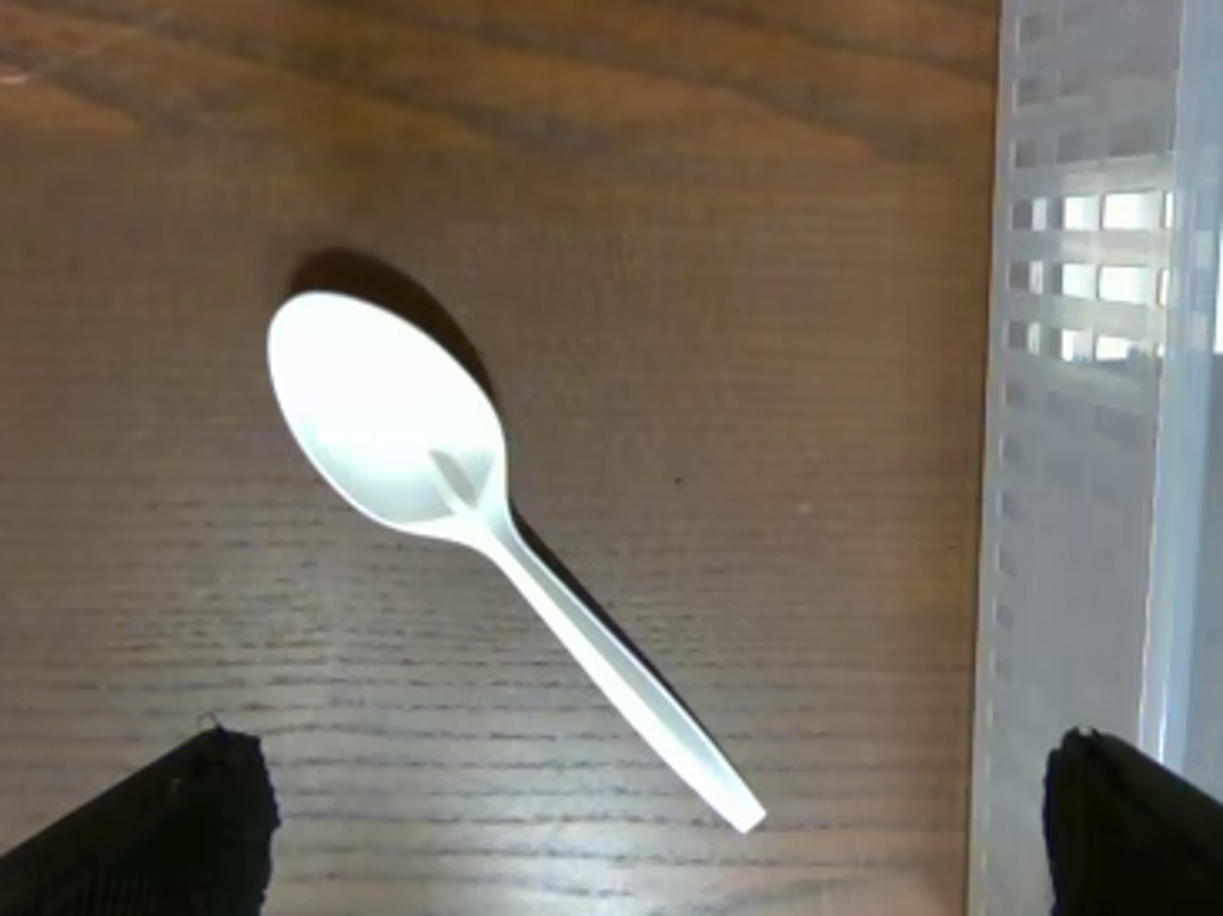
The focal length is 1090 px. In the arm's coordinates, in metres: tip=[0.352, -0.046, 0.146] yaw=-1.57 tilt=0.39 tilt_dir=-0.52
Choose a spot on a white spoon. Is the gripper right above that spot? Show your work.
White spoon: pixel (446, 486)
Spot straight below the gripper: (505, 475)
Gap right in the image ~ -0.013 m
Gap up in the image ~ -0.003 m
Image right, in the arm's axes = (cos(yaw), sin(yaw)) = (cos(-1.57), sin(-1.57)) = (0.001, -1.000)
Image up, in the arm's axes = (-sin(yaw), cos(yaw)) = (1.000, 0.001)
Move = gap right * image right + gap up * image up = -0.013 * (0.001, -1.000) + (-0.003) * (1.000, 0.001) = (-0.003, 0.013) m
Goal = tip + move = (0.352, -0.046) + (-0.003, 0.013) = (0.349, -0.033) m
Length of the move = sqrt((-0.003)**2 + 0.013**2) = 0.013 m
Lined up (within 0.02 m)? 0.013 < 0.02, so yes
